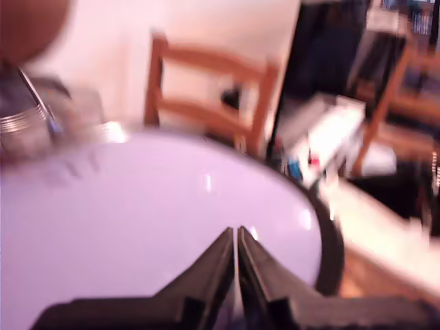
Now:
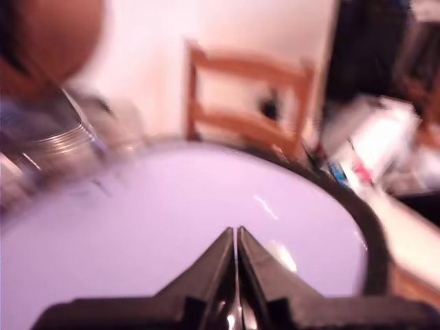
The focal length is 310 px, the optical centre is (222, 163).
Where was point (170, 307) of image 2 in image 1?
on the gripper
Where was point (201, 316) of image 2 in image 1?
on the gripper
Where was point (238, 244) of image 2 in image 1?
on the gripper
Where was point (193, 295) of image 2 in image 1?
on the gripper
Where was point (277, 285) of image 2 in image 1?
on the gripper
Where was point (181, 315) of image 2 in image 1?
on the gripper
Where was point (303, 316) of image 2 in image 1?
on the gripper
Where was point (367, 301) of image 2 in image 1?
on the gripper
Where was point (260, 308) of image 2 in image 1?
on the gripper
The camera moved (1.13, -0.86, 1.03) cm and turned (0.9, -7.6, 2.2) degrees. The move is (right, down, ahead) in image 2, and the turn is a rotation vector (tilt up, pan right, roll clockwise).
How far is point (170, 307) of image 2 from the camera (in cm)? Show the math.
Match in image 1: it moves with the camera, so can't triangulate
Depth by eye ≈ 5.6 cm
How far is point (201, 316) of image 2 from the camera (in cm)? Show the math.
Match in image 1: it moves with the camera, so can't triangulate
Depth by eye ≈ 6.9 cm
